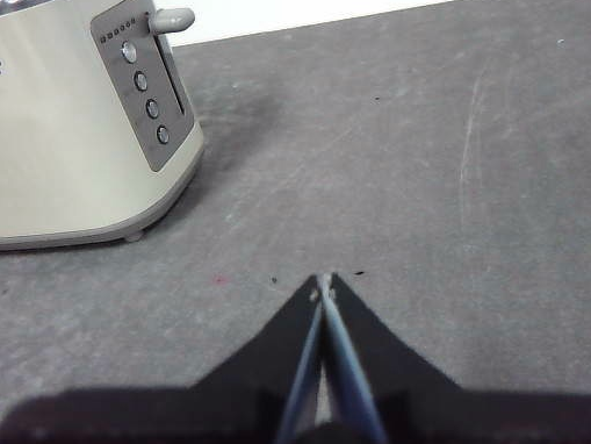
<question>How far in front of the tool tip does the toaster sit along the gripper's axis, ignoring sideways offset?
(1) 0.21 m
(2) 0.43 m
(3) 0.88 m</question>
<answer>1</answer>
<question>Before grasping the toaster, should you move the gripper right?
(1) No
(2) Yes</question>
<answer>1</answer>
